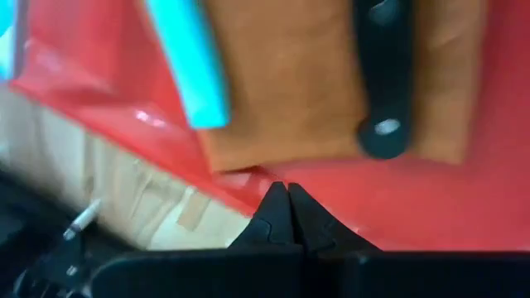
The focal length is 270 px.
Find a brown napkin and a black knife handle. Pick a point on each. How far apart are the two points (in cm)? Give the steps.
Brown napkin: pixel (286, 40), depth ≈ 9.6 cm
Black knife handle: pixel (383, 19), depth ≈ 7.8 cm
Difference across the image ≈ 2.8 cm
Depth difference = 9.6 - 7.8 = 1.8 cm
Distance = √(difference across the image² + depth difference²) = √(2.8² + 1.8²) = 3.3 cm
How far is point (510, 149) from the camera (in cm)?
10.2
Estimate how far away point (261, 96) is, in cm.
11.5
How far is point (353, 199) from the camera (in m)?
0.138
